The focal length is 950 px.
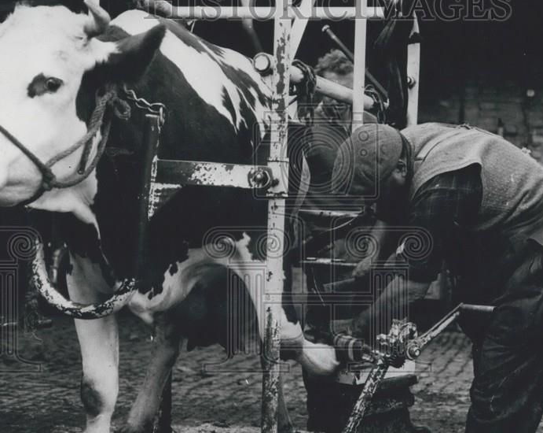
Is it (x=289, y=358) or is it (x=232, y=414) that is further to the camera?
(x=232, y=414)

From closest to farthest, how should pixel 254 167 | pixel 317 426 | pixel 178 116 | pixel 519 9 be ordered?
pixel 254 167, pixel 178 116, pixel 317 426, pixel 519 9

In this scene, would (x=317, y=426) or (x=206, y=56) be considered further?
(x=317, y=426)

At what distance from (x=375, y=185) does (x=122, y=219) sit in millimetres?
1017

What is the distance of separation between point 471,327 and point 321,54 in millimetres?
5660

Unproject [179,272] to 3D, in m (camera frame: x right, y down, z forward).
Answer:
(-0.40, 0.24, 4.12)

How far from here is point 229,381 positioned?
23.7 ft

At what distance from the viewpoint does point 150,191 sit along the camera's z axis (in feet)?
11.8

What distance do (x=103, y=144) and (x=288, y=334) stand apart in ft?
4.04

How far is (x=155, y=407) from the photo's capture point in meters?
4.86

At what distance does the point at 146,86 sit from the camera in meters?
3.89

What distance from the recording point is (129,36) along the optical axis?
12.4 ft

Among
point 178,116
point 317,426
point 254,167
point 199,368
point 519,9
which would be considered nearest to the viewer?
point 254,167

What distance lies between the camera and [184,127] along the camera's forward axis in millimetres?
3981

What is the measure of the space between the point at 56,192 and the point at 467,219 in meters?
1.63

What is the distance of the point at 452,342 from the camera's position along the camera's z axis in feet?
30.6

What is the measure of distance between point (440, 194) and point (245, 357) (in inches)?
196

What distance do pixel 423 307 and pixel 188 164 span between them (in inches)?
46.6

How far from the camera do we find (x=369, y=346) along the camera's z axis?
12.1 ft

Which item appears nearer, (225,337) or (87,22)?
(87,22)

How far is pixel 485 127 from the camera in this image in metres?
9.71

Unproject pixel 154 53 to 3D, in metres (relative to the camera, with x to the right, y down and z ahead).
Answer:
(-0.44, -0.61, 3.61)

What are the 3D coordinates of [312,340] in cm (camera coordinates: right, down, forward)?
(19, 59, 451)
